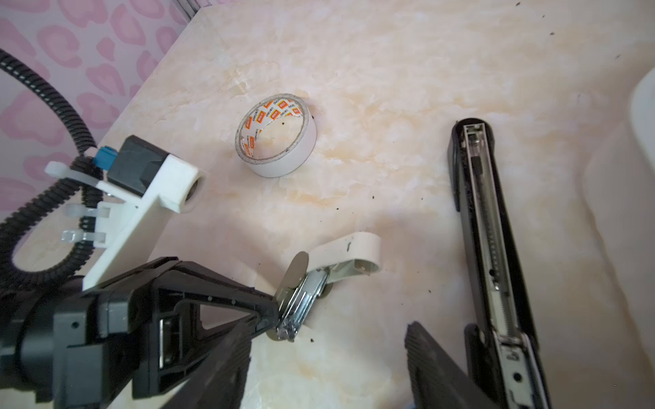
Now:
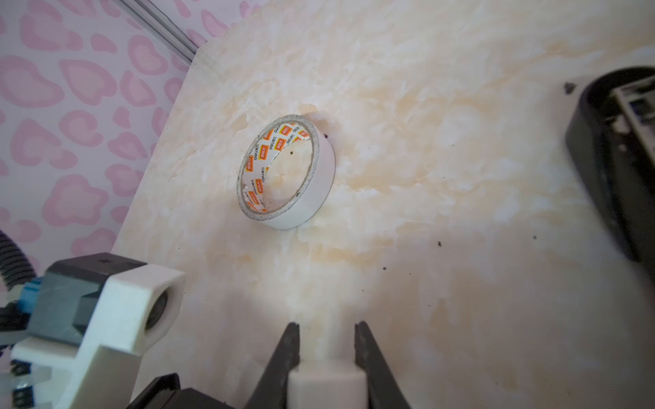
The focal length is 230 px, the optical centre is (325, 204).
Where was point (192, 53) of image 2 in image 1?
[193, 10]
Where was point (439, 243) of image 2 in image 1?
[373, 197]
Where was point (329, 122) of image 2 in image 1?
[316, 108]
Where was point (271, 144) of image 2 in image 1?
[268, 112]
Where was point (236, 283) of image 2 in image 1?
[221, 212]
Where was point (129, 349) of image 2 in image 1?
[173, 206]
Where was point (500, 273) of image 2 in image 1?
[401, 215]
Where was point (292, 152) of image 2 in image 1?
[283, 123]
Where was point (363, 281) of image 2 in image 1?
[322, 215]
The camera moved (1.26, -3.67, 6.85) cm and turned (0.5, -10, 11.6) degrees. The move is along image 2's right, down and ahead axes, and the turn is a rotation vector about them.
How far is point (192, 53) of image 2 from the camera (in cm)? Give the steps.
In image 1: (193, 10)
Lens distortion: small, but non-square pixels can throw off triangulation
Depth ~ 54.6 cm
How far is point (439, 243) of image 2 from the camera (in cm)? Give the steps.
In image 1: (373, 197)
Lens distortion: small
With the camera's turn undone = (373, 197) rotated by (-0.5, 10, -11.6) degrees = (414, 184)
Parallax in y = 184 - 243 = -59 px
Pixels from centre = 184 - 204 = -20 px
Depth = (focal length * move down - pixels from centre * move ahead) / parallax = (230 * (-3.67) - (-20) * 6.85) / (-59) = (-844.1 - (-137)) / (-59) = -707.1 / (-59) = 12.0 cm
